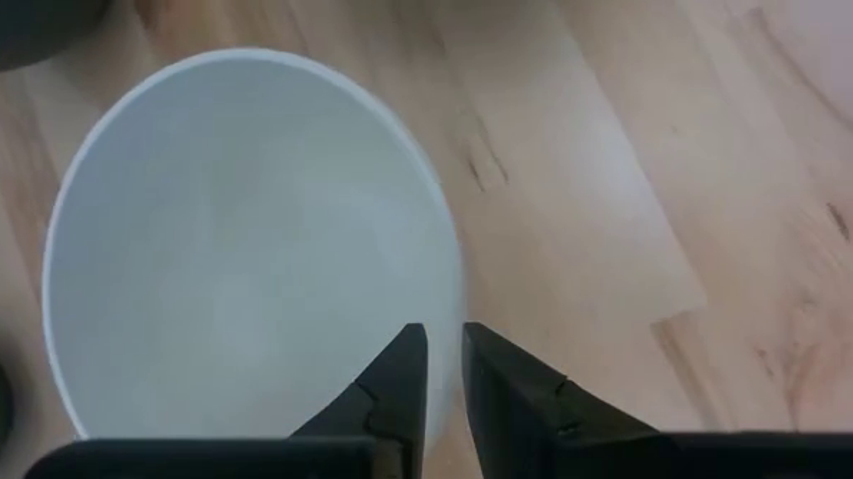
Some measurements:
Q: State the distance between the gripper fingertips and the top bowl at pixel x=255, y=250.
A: Around 118 millimetres
